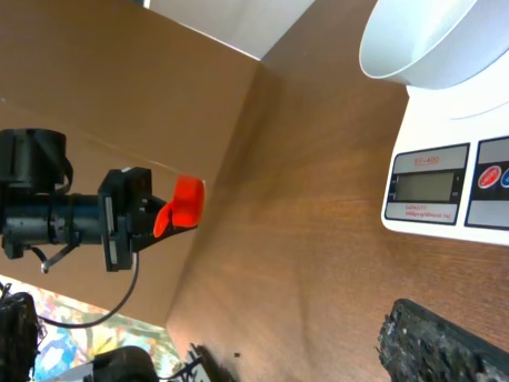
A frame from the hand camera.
Is a rightward sweep from the image centre the one that risks meeting the display? yes
Which of the gripper's sides, left or right, faces the display from the wrist camera's view? right
Bucketing x into two bins where bin 0 is the left half, which does the part of the scale @ [479, 188] fall in, column 1 or column 0? column 1
